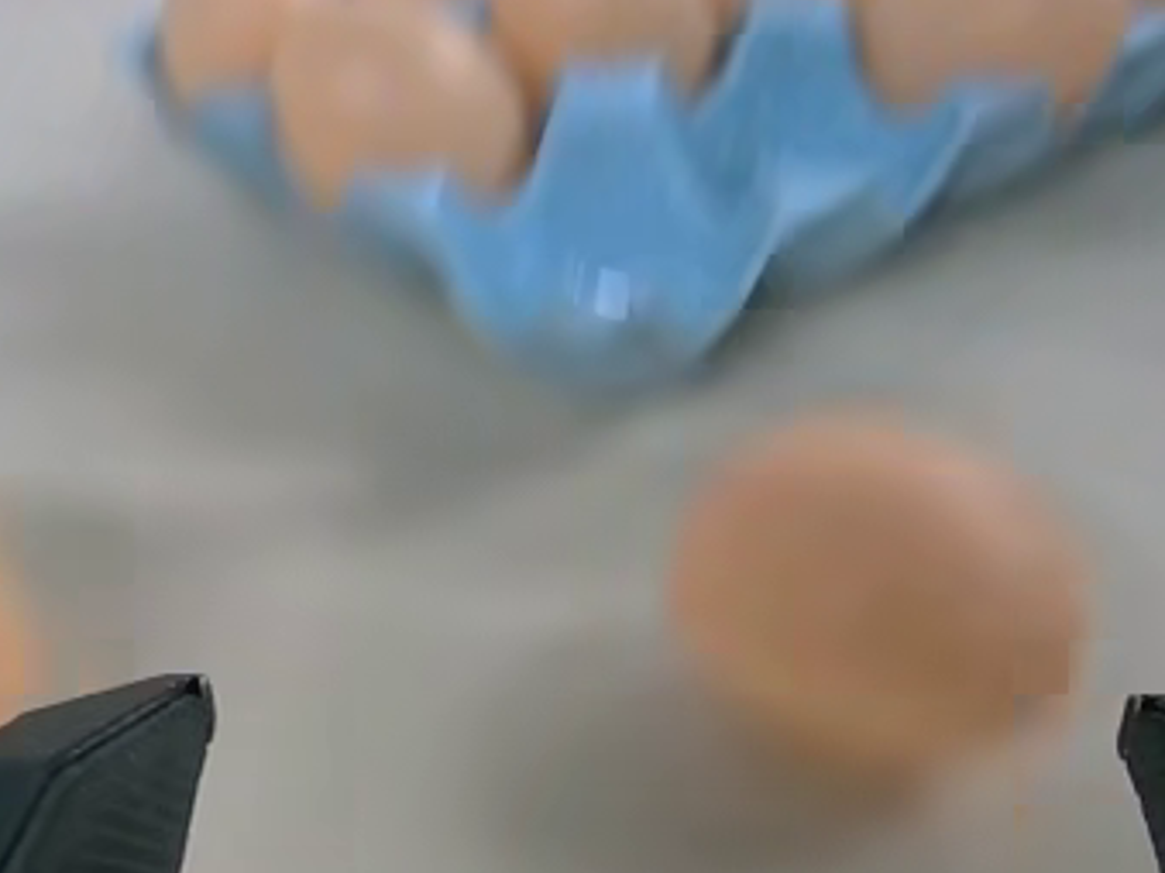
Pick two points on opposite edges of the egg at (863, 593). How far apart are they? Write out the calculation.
Actual size ≈ 4.9 cm
Opposite edges: (680, 525), (1076, 673)
Size in pixels = √((1076 − 680)² + (673 − 525)²) = 423 px
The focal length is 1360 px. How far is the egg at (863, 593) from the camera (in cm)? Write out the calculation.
Depth = focal length × actual size ÷ size in pixels = 1360 × 4.9 ÷ 423 = 15.8 cm
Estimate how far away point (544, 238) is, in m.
0.225
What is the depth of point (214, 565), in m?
0.200
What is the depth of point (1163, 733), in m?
0.099
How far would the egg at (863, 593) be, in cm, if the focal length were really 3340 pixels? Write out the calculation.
Depth = focal length × actual size ÷ size in pixels = 3340 × 4.9 ÷ 423 = 38.7 cm
